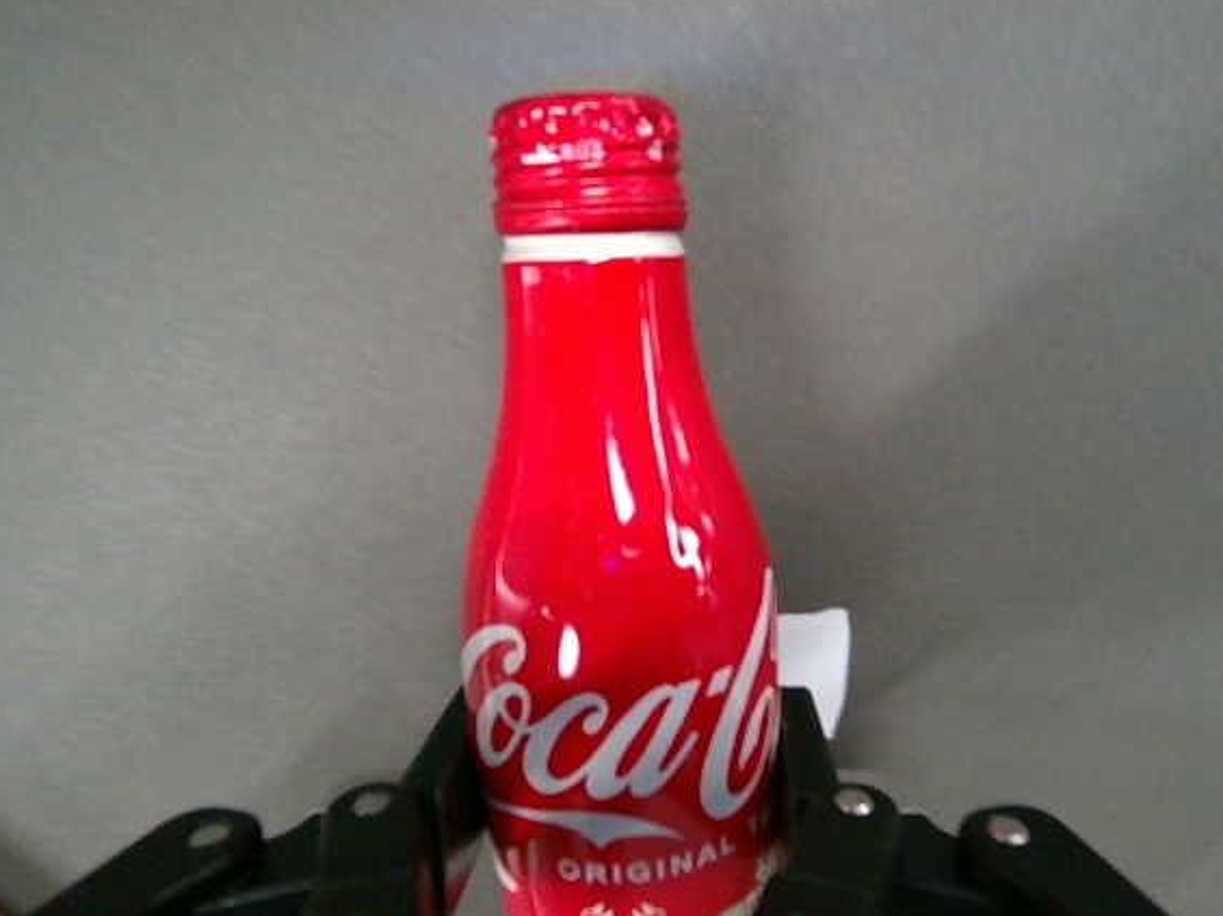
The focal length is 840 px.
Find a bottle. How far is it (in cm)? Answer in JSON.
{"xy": [620, 607], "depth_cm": 10.5}
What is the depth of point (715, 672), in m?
0.109
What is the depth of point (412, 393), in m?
0.156
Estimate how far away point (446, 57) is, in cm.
14.5
